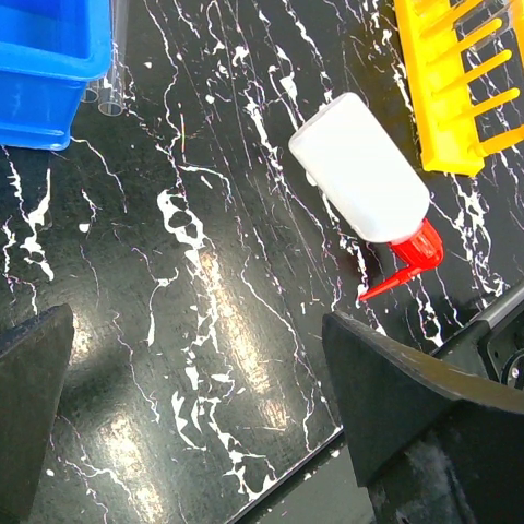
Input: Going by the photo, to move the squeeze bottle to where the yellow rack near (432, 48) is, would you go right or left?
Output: Right
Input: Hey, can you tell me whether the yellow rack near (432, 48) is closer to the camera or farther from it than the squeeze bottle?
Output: Farther
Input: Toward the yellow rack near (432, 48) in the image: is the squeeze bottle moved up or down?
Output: Up
